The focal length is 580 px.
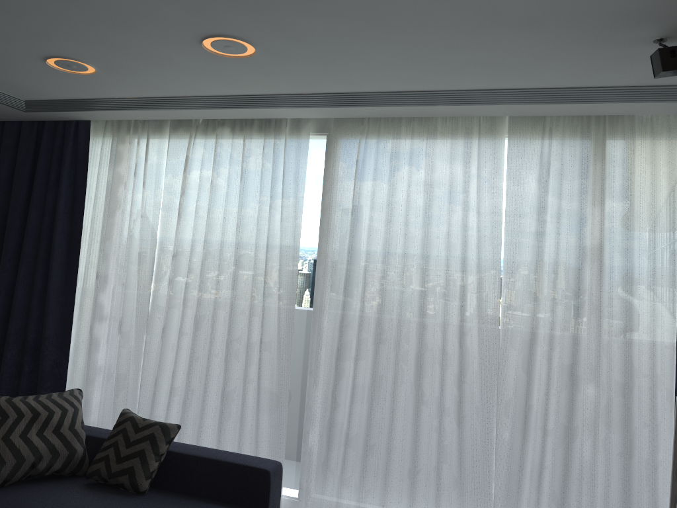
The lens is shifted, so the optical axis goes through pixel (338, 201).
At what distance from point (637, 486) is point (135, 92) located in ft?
11.8

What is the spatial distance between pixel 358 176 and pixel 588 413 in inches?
74.4

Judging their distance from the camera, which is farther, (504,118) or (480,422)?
(504,118)

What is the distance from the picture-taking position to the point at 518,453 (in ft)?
10.6

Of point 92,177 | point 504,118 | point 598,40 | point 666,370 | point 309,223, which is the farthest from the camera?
point 92,177

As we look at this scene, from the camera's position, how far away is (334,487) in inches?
140

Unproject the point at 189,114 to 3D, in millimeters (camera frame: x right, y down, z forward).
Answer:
(-1027, -600, 4023)

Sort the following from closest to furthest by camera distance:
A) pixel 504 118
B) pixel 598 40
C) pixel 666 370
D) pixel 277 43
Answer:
1. pixel 598 40
2. pixel 277 43
3. pixel 666 370
4. pixel 504 118

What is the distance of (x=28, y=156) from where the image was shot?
179 inches

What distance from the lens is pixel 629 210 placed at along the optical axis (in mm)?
3231

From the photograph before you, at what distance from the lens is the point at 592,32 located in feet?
7.49

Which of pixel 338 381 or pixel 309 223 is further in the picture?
pixel 309 223

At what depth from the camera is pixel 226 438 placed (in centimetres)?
384

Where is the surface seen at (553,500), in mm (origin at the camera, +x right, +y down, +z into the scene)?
(1180, 1635, 3201)

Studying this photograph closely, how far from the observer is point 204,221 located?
4.17m

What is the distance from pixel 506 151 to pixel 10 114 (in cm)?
364

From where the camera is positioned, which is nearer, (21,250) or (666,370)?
(666,370)

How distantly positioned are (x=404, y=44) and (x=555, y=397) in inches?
84.4

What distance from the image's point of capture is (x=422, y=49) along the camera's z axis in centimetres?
258

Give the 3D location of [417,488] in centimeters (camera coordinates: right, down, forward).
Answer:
(46, 166, 338)

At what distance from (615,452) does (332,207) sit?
6.96ft

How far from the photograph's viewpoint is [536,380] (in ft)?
10.9

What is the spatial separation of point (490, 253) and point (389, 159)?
2.85ft
